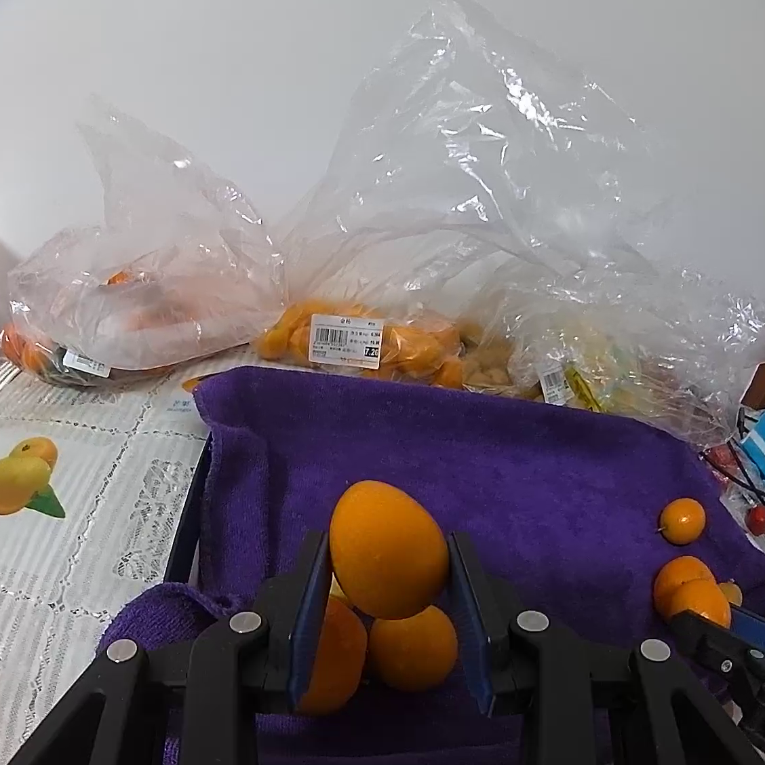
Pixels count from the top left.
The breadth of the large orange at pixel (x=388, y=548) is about 3.7 cm.
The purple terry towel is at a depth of 25.0 cm.
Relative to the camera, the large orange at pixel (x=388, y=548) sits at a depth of 10.2 cm.
